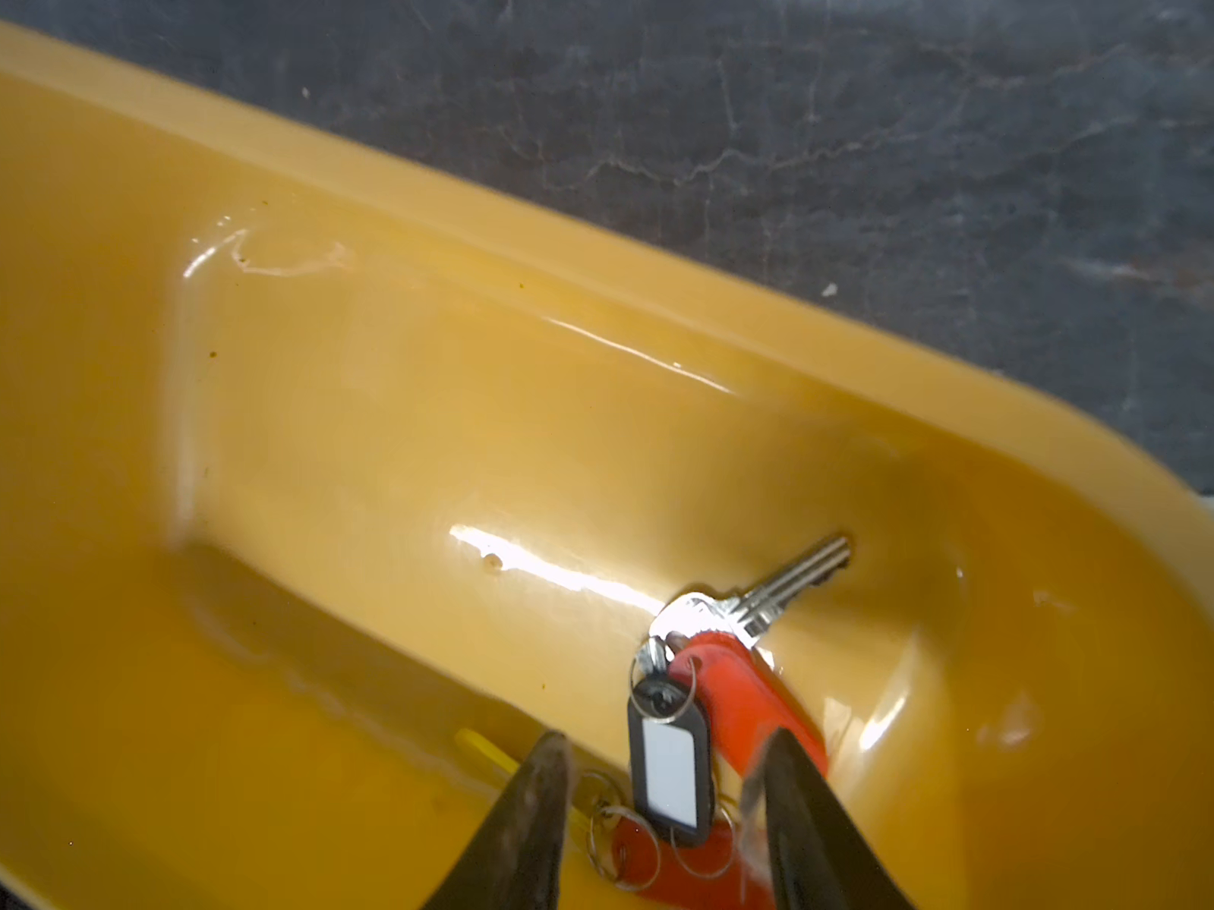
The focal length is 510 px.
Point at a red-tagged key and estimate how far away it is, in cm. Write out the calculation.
Location: (744, 700)
Edges: (712, 741), (781, 689)
Apparent size = √((781 − 712)² + (741 − 689)²) = 86 px
Actual size ≈ 2.2 cm
Distance from the camera = focal length × actual size / apparent size = 510 × 2.2 / 86 = 13.0 cm
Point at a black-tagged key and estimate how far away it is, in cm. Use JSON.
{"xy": [668, 747], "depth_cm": 13.0}
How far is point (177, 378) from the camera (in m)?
0.150
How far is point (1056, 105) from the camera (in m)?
0.092
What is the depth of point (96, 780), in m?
0.131
